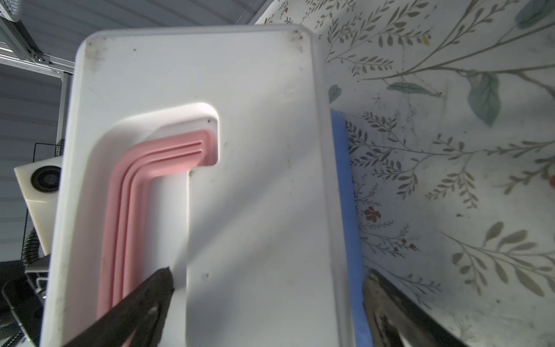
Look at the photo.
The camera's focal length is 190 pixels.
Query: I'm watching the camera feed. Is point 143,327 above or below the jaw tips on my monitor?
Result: In the picture, point 143,327 is below the jaw tips.
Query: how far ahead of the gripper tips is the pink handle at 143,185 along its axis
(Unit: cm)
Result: Approx. 2.6 cm.
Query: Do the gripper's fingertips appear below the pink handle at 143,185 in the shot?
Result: Yes.
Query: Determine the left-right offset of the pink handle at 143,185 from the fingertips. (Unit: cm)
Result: Should be 6.3 cm to the left.
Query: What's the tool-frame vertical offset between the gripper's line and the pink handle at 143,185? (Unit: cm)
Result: That's 3.4 cm up, gripper frame.
